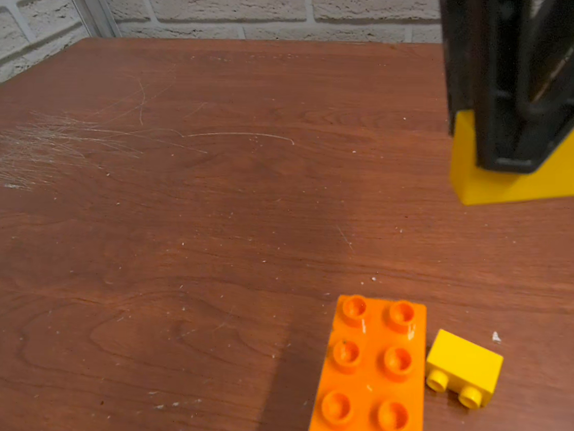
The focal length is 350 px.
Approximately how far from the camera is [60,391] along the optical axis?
0.635 ft

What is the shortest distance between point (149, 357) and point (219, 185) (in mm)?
138

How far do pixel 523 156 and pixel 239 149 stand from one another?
0.27 metres

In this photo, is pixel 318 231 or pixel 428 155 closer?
pixel 318 231

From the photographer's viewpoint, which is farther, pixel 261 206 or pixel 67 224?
pixel 67 224

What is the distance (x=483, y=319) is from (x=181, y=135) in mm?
307

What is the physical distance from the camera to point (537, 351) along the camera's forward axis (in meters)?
0.15

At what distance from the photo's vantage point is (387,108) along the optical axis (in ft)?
1.13

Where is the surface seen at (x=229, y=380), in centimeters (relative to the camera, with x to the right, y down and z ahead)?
(-2.8, 7.9, 17.6)

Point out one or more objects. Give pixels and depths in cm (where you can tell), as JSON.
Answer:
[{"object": "held yellow brick", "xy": [570, 168], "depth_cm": 8.1}, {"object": "orange lego brick", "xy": [365, 414]}]

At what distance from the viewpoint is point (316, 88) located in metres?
0.40

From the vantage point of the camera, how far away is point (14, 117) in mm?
456

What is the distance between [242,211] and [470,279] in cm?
16.5

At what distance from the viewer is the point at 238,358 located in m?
0.18

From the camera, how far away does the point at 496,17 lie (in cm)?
6.4

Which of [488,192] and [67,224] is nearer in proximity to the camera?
[488,192]

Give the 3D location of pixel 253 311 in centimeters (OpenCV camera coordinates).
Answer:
(-1.8, 5.3, 20.3)

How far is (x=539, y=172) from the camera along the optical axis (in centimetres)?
8.3
